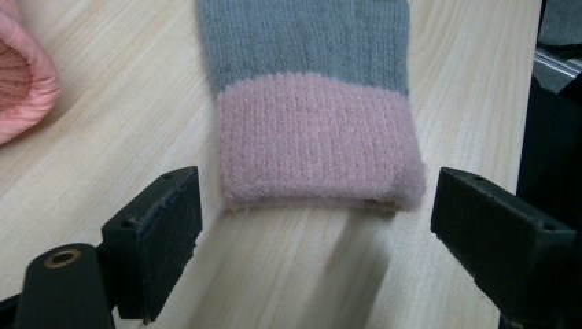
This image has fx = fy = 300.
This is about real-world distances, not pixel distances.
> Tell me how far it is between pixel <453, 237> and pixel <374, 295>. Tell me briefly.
Just about 4.4 centimeters.
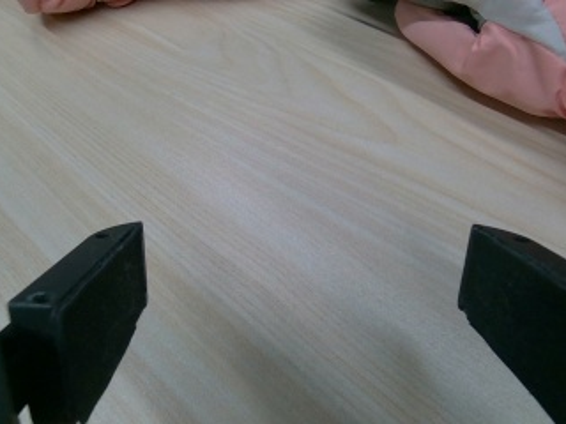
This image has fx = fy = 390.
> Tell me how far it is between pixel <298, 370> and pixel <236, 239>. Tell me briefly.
Just about 5.3 centimeters.
